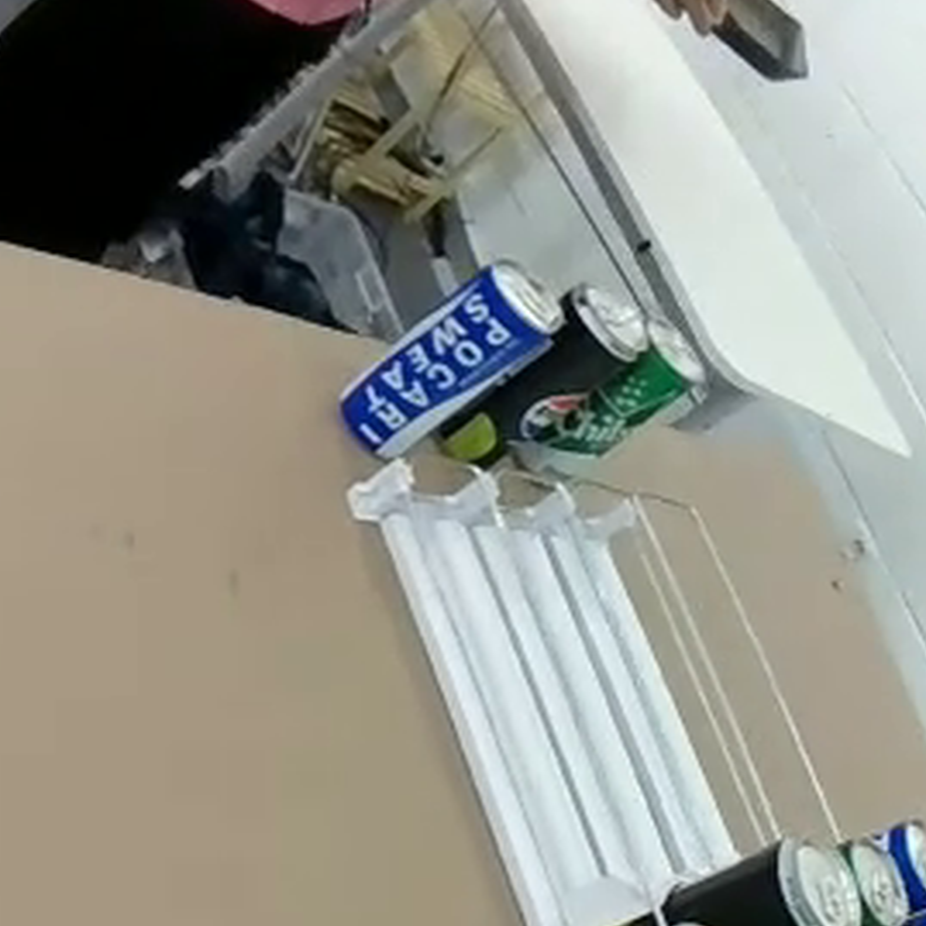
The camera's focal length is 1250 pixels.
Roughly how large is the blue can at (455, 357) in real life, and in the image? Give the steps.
Actual span ≈ 13.6 cm
Opposite edges: (356, 440), (539, 288)
Span in the image = √((539 - 356)² + (440 - 288)²) = 238 px
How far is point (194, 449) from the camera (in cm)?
60.4
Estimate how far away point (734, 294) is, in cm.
137.5
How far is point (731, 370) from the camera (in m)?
1.25
